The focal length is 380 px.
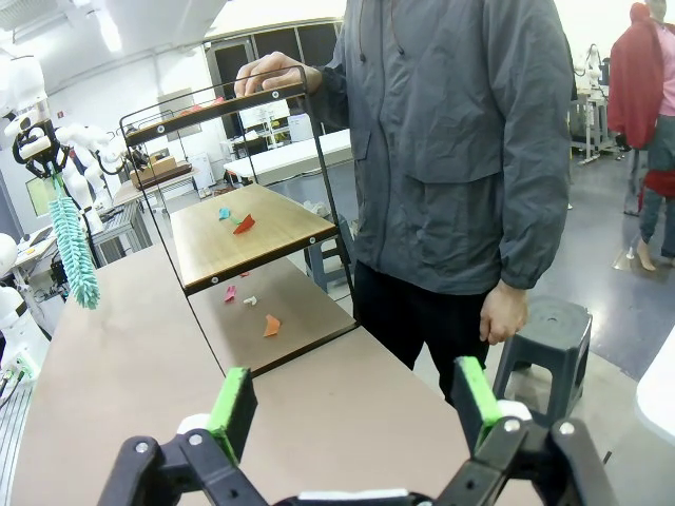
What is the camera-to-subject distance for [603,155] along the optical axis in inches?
140.86

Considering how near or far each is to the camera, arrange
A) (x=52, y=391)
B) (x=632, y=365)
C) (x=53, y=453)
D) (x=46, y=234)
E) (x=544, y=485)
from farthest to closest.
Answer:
(x=46, y=234), (x=632, y=365), (x=52, y=391), (x=53, y=453), (x=544, y=485)

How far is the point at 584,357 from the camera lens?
1092 millimetres

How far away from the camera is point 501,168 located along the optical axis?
1.530 feet

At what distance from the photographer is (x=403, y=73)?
478 mm

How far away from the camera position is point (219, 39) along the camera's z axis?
527.1cm

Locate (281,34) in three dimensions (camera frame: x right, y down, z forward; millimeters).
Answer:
(-1033, -4126, 5926)

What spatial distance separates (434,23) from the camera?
41.8 centimetres

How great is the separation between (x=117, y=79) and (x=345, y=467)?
628.0 centimetres

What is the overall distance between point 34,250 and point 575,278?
3312 millimetres

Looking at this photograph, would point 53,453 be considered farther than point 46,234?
No

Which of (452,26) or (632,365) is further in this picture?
(632,365)

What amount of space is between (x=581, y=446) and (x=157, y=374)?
59.0cm

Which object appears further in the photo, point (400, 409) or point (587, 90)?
point (587, 90)

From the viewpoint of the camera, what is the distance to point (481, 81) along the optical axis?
0.418 m

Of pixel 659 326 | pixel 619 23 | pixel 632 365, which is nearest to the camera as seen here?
pixel 632 365

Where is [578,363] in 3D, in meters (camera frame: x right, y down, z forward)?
(0.751, 0.312, 0.994)

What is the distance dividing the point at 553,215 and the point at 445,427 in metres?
0.277

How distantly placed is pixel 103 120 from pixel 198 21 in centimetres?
210.6

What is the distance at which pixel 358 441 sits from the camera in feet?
1.223

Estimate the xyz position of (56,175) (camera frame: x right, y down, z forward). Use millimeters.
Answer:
(-710, -221, 751)

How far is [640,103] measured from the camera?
1.297 meters

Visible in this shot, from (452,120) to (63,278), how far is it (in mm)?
2481
